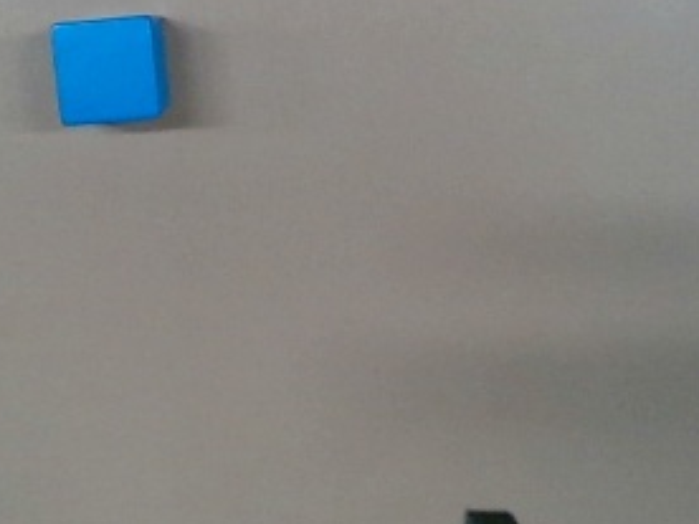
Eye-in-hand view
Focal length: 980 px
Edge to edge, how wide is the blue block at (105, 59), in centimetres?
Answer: Around 5.3 centimetres, I'd say.
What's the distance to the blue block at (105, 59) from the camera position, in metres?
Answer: Depth: 0.473 metres.
